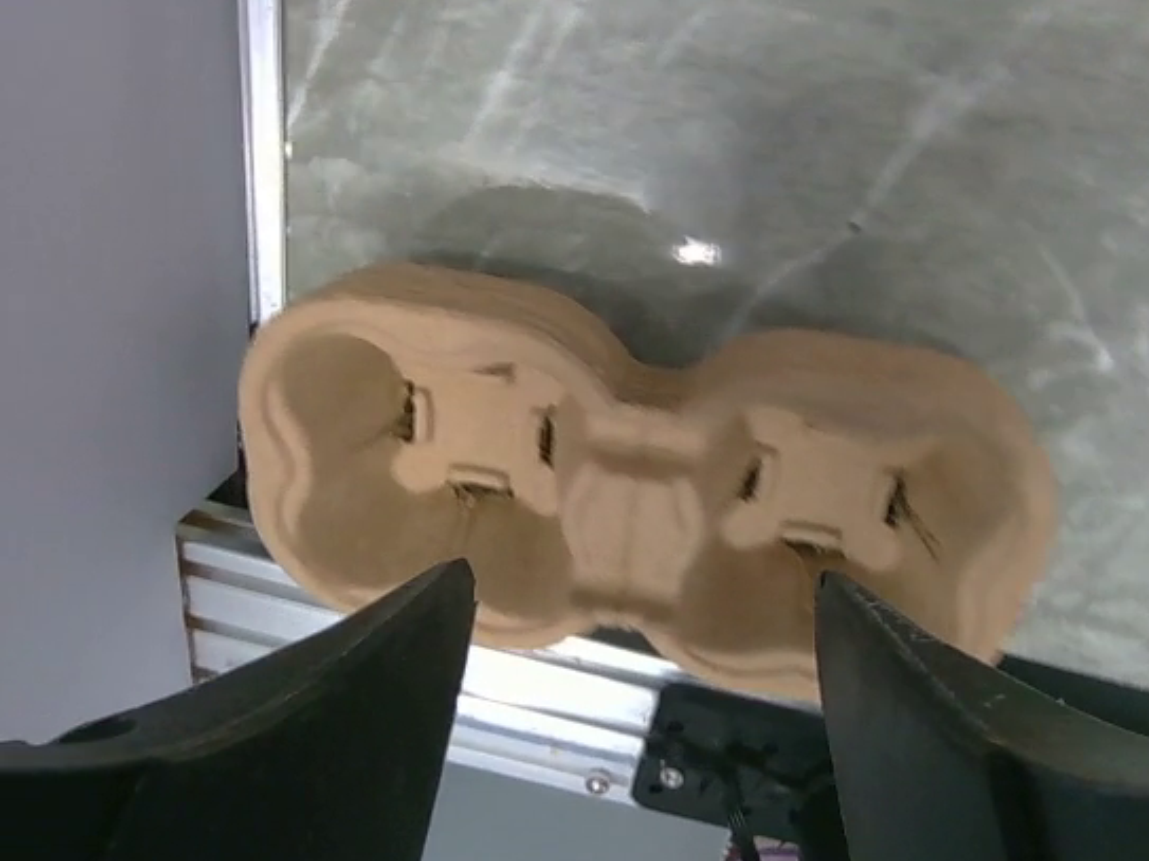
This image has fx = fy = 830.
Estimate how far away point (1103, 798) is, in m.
0.049
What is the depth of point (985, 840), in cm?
6.8
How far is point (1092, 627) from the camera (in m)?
0.308
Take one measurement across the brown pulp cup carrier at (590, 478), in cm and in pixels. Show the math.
True size ≈ 21.3 cm
Opposite edges: (243, 420), (1046, 556)
Apparent size = √((1046 − 243)² + (556 − 420)²) = 814 px
